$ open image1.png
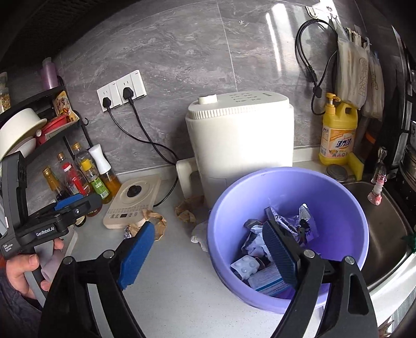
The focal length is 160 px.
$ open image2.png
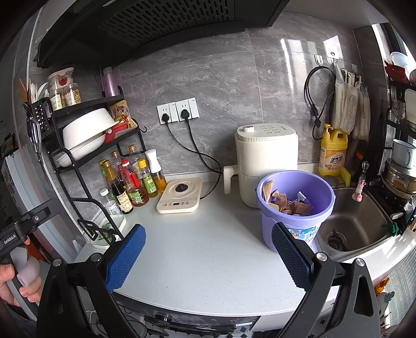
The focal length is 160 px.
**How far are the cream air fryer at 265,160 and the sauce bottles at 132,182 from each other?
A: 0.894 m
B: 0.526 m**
B

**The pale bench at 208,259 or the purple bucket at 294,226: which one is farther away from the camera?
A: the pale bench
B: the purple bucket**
A

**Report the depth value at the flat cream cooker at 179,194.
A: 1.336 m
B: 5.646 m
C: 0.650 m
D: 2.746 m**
C

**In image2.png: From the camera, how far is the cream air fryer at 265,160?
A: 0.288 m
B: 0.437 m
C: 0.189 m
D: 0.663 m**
B

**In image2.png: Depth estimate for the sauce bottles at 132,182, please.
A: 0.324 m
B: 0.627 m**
B

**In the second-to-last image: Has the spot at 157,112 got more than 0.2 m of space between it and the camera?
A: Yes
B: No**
A

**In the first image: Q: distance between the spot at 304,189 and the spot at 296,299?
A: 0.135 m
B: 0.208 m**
B

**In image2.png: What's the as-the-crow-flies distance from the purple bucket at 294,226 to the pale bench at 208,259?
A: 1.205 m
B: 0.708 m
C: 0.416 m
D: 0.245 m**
D

